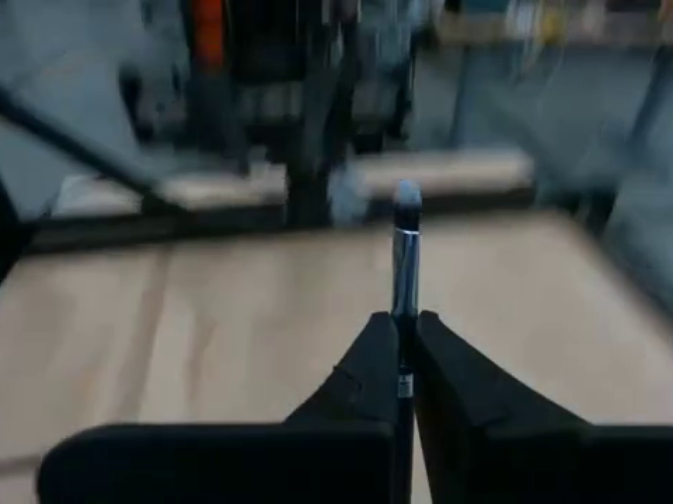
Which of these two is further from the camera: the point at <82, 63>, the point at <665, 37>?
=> The point at <82, 63>
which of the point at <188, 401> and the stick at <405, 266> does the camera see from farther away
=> The point at <188, 401>
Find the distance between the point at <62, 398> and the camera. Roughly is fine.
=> 41 cm
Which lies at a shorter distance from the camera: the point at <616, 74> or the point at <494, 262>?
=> The point at <494, 262>
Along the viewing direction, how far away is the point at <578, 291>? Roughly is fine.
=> 51 cm
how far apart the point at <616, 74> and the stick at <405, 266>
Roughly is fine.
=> 464 cm
